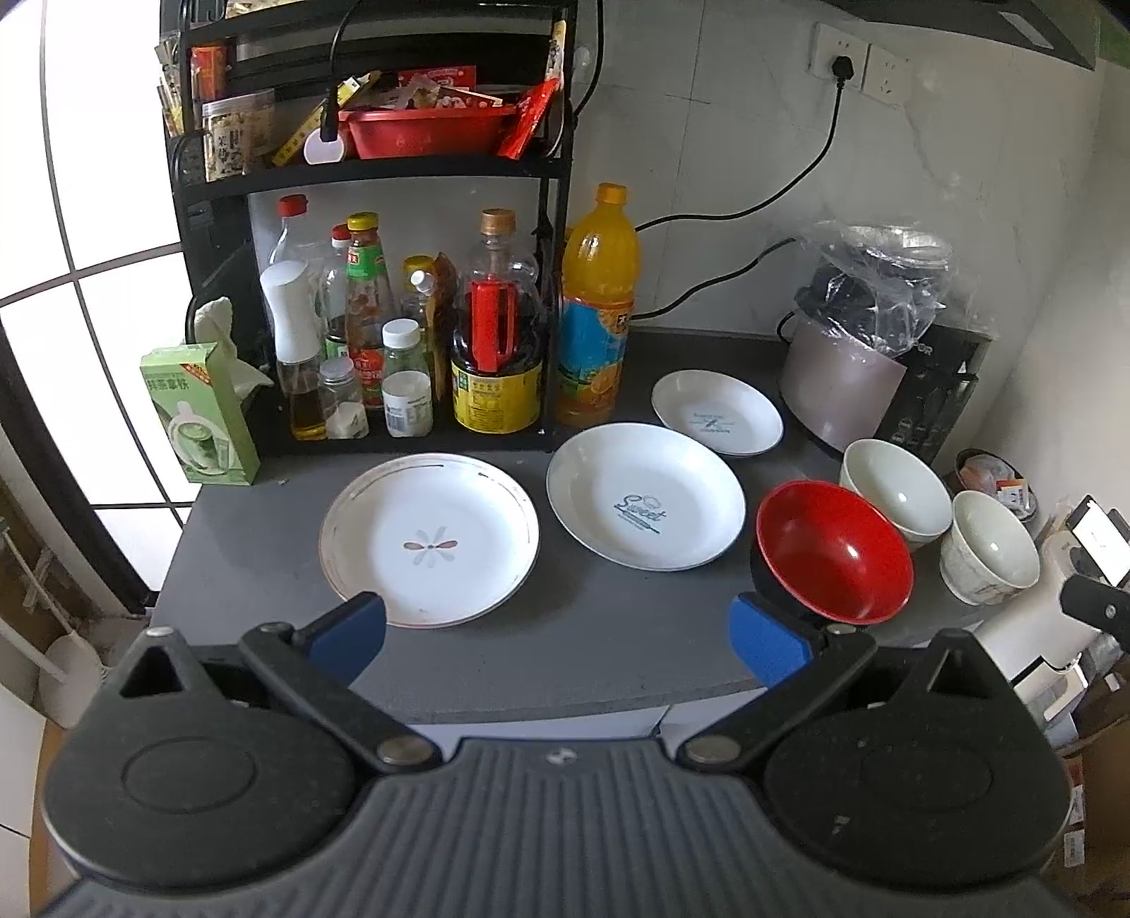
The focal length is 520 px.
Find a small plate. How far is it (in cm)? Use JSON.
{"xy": [717, 412], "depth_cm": 67.5}
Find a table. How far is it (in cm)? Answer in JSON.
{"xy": [622, 664], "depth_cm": 41.3}
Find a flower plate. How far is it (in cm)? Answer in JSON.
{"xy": [429, 537], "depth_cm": 48.3}
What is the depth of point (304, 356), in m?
0.498
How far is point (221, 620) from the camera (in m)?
0.391
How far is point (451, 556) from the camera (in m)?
0.470
